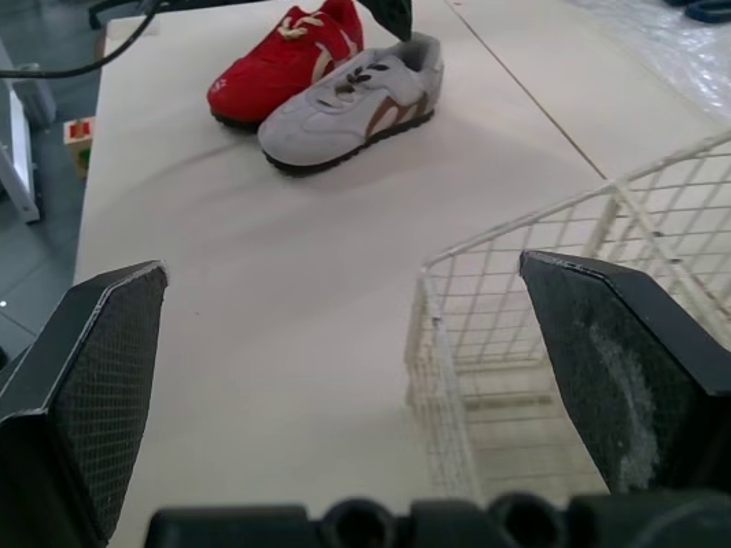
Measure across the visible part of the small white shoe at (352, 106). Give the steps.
Physical size ≈ 15.6 cm
Edges: (263, 150), (442, 63)
Size in the image = sqrt((442 - 263)^2 + (150 - 63)^2) = 199 px
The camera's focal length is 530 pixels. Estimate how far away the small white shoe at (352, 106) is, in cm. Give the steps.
Depth = focal length * physical size / size in the image = 530 * 15.6 / 199 = 41.5 cm
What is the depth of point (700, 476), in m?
0.060
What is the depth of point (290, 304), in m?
0.321
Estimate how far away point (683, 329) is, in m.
0.066
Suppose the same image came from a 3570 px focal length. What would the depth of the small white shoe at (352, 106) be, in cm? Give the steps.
Depth = focal length * physical size / size in the image = 3570 * 15.6 / 199 = 279.9 cm
